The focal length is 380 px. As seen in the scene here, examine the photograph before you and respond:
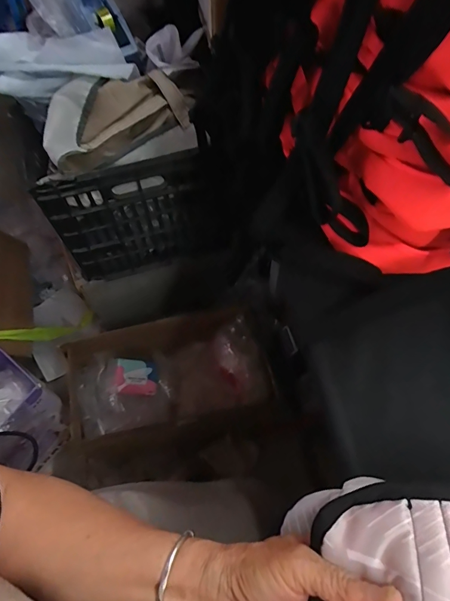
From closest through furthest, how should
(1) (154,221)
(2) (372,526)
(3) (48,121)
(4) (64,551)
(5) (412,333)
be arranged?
(2) (372,526) < (4) (64,551) < (5) (412,333) < (3) (48,121) < (1) (154,221)

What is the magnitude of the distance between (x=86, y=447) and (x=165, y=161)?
1.918 ft

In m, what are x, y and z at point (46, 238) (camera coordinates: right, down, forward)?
(-0.588, -0.206, 1.262)

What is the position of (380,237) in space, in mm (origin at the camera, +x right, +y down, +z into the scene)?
(172, -70, 423)

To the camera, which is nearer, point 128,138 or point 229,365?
point 128,138

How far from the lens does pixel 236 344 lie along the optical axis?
863mm

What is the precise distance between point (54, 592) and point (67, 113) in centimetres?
61.0

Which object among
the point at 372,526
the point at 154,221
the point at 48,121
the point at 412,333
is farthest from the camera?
the point at 154,221

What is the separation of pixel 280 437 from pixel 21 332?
0.709 m

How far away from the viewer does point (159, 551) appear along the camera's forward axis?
283mm

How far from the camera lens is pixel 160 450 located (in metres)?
0.966

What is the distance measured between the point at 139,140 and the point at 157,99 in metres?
0.088

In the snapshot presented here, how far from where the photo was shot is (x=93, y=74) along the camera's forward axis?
24.54 inches

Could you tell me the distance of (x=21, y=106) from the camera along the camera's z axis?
64.2 cm

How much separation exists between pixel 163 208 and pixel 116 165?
0.129 meters

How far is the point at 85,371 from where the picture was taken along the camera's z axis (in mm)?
973

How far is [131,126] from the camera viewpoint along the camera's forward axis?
62.1cm

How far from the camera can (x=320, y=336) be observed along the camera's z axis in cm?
40.9

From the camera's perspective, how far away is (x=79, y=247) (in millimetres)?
707

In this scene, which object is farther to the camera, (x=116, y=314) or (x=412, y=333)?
(x=116, y=314)

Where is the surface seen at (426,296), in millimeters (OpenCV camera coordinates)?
(198, -4, 376)

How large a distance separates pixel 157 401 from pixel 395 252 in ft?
2.487

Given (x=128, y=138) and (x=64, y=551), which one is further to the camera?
(x=128, y=138)
